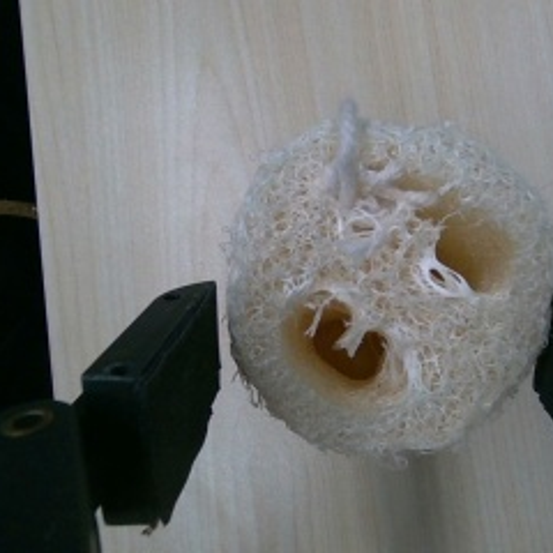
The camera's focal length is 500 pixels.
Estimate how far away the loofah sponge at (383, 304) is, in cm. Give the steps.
True size ≈ 5.0 cm
Edge pixels: (348, 451), (425, 131)
Size in the image = √((425 − 348)² + (451 − 131)²) = 329 px
Depth = focal length × true size / size in the image = 500 × 5.0 / 329 = 7.6 cm
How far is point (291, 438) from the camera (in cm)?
16.6
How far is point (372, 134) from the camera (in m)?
0.07
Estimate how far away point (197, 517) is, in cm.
16.7
